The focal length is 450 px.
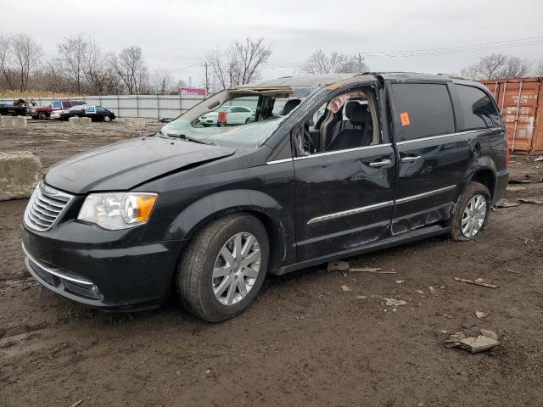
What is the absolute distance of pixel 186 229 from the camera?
289 cm

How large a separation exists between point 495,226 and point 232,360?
14.7 feet

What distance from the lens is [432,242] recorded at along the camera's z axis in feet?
16.9

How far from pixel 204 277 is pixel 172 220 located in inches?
17.4

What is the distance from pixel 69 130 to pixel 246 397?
26.0m

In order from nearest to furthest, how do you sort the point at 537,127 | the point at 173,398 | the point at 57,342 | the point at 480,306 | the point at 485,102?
the point at 173,398, the point at 57,342, the point at 480,306, the point at 485,102, the point at 537,127

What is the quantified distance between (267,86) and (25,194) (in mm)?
4355

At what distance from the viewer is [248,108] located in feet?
13.9

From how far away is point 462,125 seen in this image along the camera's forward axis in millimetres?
4789

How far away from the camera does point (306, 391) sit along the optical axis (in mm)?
2504

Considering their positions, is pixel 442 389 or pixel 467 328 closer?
pixel 442 389

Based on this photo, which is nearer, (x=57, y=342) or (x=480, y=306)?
(x=57, y=342)

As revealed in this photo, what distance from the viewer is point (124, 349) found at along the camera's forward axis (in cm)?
287

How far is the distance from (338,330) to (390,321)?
0.43 metres

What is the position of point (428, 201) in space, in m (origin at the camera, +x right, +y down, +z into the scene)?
(1.55, -0.02, 4.47)

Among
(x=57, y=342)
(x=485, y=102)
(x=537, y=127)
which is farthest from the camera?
(x=537, y=127)

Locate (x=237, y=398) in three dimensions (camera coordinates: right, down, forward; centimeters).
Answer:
(-18, 105, 244)

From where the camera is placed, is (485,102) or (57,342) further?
(485,102)

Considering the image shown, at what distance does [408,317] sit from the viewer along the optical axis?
3375mm

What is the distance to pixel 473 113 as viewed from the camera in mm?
4969

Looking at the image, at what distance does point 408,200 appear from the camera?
4242 millimetres

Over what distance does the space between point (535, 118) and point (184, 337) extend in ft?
47.3

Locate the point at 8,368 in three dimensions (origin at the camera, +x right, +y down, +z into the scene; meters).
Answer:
(-1.53, 0.96, 2.64)
